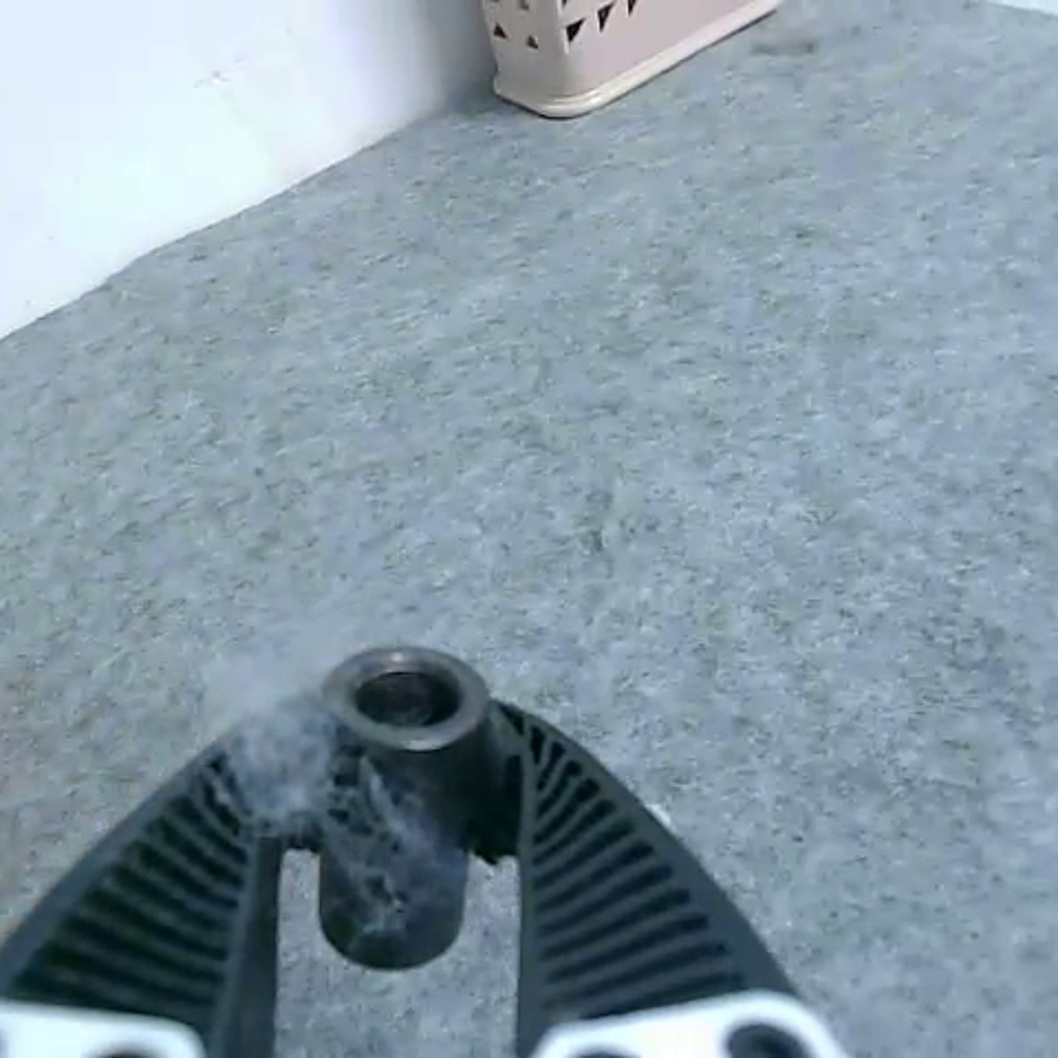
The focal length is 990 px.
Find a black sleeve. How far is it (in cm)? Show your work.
Location: (395, 827)
Endpoints: (315, 687), (464, 892)
Apparent size = sqrt((464 - 315)^2 + (892 - 687)^2) = 253 px
Actual size ≈ 2.9 cm
Distance = focal length * actual size / apparent size = 990 * 2.9 / 253 = 11.3 cm
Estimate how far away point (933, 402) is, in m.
0.27
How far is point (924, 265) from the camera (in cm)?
31.3
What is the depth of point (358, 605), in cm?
27.4
